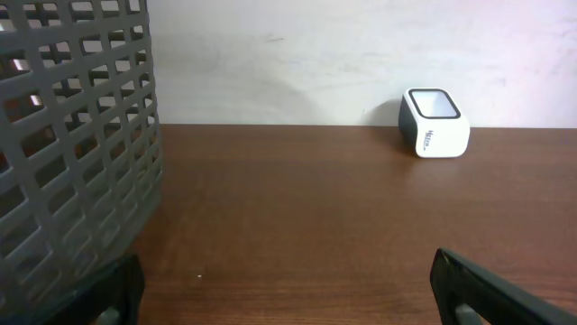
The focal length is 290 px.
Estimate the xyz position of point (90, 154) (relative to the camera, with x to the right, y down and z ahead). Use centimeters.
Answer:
(-15.4, -0.6, 22.5)

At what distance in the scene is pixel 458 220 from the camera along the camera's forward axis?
14.50 inches

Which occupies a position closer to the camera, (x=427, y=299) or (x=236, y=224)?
(x=427, y=299)

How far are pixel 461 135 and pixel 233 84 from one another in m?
0.431

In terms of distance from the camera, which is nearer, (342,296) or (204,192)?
(342,296)

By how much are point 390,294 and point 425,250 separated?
78mm

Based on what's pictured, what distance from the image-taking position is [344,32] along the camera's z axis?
54.1 centimetres

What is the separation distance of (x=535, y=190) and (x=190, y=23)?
63.3 centimetres

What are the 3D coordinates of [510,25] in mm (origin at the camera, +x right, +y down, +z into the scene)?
(401, -248, 525)

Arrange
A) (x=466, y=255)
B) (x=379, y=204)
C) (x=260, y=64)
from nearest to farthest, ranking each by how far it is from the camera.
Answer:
(x=466, y=255)
(x=379, y=204)
(x=260, y=64)

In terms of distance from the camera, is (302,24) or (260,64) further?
(260,64)

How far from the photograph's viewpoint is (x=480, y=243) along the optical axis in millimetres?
335

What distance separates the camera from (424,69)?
56.8 cm

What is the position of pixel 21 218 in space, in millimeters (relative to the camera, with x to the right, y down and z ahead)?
(-156, 32, 168)

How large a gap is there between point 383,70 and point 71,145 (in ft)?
1.725

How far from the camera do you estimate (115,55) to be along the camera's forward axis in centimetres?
25.0

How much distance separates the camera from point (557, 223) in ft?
1.192

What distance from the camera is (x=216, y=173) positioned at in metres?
0.460

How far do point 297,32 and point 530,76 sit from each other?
18.25 inches

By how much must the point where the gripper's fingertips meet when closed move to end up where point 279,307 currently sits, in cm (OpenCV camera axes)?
(-0.9, 9.8, 17.1)

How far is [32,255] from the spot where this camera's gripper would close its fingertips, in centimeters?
18.5

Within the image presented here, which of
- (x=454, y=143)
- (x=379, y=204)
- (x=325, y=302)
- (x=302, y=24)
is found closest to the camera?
(x=325, y=302)

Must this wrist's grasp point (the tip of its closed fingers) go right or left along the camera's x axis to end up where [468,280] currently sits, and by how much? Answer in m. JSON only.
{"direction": "right", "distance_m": 0.047}

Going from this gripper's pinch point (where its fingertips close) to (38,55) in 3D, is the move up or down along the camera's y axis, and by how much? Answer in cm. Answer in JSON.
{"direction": "up", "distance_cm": 9.8}

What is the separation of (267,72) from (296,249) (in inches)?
14.93

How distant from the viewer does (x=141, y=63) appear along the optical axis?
0.297m

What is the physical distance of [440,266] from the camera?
0.088 metres
